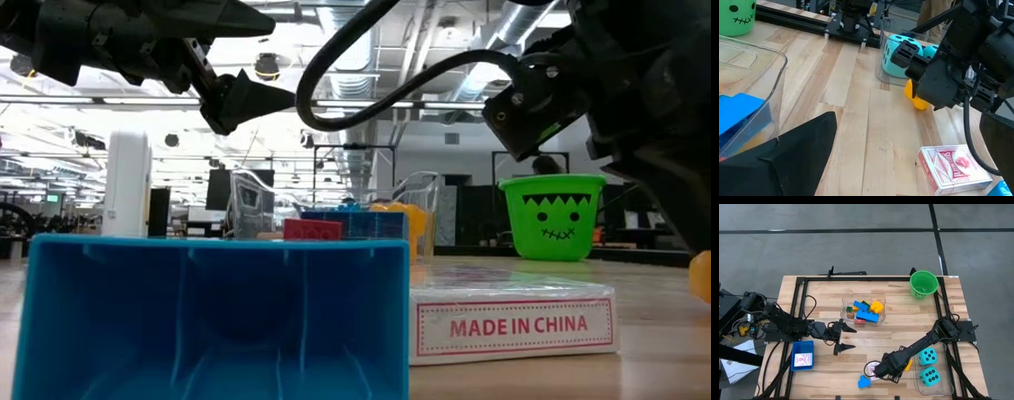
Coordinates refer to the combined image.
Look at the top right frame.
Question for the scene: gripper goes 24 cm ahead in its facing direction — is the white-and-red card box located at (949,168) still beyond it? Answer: no
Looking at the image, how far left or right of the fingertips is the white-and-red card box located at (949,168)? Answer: right 7.0 cm
